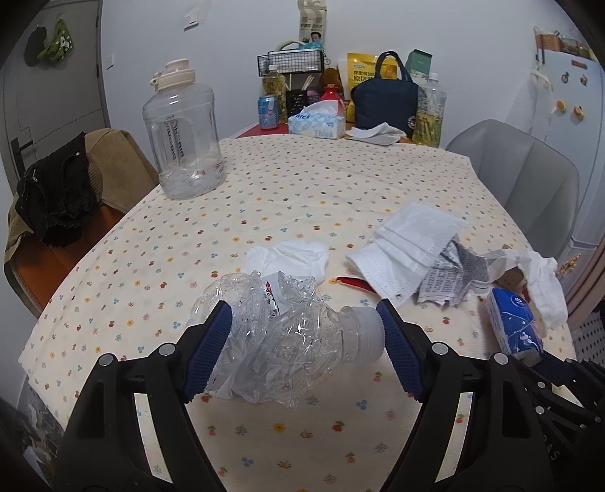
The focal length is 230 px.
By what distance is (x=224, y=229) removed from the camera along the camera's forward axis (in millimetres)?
271

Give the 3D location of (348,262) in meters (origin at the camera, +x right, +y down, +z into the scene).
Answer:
(0.046, 0.020, 0.224)

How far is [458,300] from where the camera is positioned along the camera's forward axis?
16.6cm

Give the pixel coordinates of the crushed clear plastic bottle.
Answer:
(287, 333)

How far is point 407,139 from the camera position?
2.043 ft

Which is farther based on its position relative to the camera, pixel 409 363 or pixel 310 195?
pixel 310 195

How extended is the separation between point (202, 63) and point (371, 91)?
33.31 inches

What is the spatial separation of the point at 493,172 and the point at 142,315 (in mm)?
837

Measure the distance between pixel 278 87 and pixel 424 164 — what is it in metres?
0.57

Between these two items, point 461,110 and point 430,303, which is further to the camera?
point 461,110

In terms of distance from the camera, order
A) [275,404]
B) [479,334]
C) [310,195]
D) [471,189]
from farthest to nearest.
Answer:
1. [471,189]
2. [310,195]
3. [479,334]
4. [275,404]

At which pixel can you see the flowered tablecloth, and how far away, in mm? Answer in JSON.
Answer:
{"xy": [265, 197], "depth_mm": 326}

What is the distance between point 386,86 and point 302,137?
0.32m

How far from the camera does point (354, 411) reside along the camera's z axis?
0.389 ft

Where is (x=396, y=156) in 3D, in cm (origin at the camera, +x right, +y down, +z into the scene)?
(21.7, -19.8, 47.9)

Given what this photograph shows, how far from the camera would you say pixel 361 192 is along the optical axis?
33.4 centimetres

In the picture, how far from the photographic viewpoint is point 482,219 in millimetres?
283

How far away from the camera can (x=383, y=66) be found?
0.62m

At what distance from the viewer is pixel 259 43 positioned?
0.73 metres

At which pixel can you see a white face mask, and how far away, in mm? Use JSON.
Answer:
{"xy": [412, 242], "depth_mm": 180}
